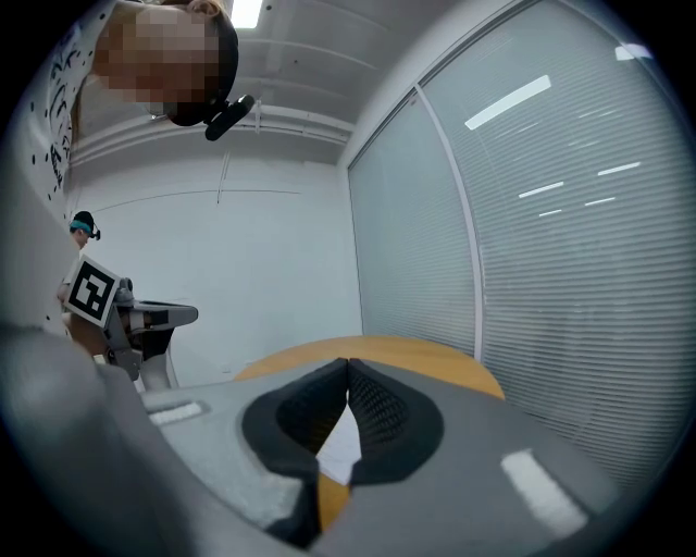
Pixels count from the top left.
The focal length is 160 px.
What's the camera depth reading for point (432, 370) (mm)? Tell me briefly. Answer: Around 534 mm.
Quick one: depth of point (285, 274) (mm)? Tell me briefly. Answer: Its depth is about 1559 mm.
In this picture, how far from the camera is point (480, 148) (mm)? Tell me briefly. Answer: Maybe 534 mm.
